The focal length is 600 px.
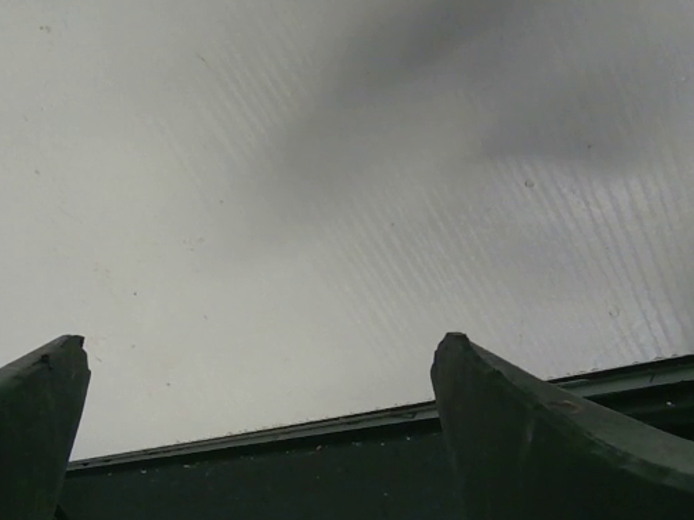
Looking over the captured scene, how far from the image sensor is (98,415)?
0.364 meters

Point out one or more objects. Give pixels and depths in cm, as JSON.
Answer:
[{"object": "black rail", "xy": [373, 488], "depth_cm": 30.8}]

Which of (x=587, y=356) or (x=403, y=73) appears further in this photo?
(x=587, y=356)

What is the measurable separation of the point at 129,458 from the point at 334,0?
32.0 centimetres

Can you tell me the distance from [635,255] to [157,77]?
18.1 cm

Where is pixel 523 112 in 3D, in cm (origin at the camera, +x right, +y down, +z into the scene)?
(5.3, -4.5, 19.2)

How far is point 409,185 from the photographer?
8.51 inches

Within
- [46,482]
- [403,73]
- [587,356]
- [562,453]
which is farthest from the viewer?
[587,356]

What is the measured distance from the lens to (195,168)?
0.795 ft

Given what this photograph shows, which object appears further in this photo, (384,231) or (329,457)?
(329,457)

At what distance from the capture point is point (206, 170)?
9.49 inches

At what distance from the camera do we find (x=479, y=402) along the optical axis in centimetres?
12.2

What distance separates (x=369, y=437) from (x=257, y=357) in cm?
6.7

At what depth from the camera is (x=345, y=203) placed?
228mm

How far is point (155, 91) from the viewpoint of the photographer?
9.04 inches

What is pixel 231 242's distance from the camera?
0.256 m

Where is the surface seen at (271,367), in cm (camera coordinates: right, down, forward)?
(-3.7, 5.2, 28.7)

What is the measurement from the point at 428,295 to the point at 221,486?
8.05 inches
